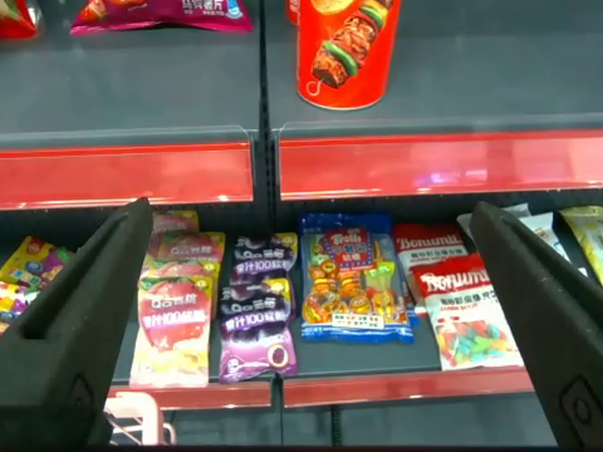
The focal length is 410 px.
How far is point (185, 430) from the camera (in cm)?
89.6
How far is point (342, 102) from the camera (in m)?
0.272
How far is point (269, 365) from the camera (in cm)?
56.7
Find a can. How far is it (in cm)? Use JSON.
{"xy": [347, 26], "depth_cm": 24.0}
